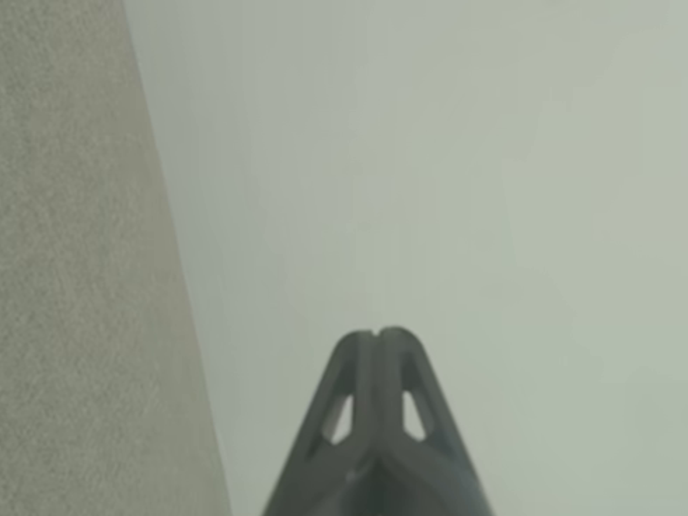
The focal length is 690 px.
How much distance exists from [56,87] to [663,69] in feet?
1.628

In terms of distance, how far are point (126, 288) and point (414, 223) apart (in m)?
0.364

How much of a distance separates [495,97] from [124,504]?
0.442 m

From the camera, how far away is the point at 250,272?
70.1 cm

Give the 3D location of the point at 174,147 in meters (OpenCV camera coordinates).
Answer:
(-0.151, -0.098, 0.638)

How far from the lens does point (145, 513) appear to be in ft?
1.180

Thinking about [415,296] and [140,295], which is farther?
[415,296]

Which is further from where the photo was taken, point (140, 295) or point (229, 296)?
point (229, 296)

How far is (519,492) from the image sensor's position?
0.858 m

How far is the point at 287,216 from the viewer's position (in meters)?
0.668

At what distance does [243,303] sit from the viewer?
72.1cm

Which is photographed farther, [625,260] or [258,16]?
[625,260]

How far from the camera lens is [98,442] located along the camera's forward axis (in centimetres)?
31.1

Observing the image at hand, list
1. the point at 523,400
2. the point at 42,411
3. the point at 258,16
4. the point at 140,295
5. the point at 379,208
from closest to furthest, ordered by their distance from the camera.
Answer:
1. the point at 42,411
2. the point at 140,295
3. the point at 258,16
4. the point at 379,208
5. the point at 523,400

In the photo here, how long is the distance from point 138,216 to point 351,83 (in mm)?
288

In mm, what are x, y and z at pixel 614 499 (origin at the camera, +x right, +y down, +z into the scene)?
(355, 318, 859)

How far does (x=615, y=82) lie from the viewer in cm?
58.9

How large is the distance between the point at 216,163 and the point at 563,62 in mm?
319

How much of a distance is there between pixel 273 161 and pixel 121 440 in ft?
1.159

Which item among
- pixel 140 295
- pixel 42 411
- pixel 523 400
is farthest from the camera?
pixel 523 400

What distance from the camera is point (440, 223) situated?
2.185ft

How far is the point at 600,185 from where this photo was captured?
2.097 feet

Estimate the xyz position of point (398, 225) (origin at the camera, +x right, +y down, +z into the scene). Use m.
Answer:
(0.053, -0.032, 0.668)
